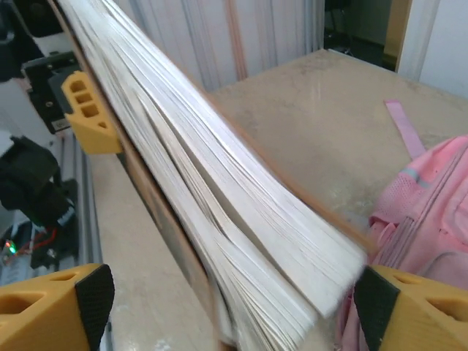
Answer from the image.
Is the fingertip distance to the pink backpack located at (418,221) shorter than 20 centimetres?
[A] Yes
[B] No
B
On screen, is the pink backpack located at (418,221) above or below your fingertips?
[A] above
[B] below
A
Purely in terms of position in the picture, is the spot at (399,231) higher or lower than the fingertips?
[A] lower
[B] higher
B
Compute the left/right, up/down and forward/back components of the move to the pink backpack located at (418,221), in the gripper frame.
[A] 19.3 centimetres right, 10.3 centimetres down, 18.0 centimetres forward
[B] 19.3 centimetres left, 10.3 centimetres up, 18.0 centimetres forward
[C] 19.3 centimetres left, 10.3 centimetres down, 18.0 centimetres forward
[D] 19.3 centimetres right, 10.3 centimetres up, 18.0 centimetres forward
A
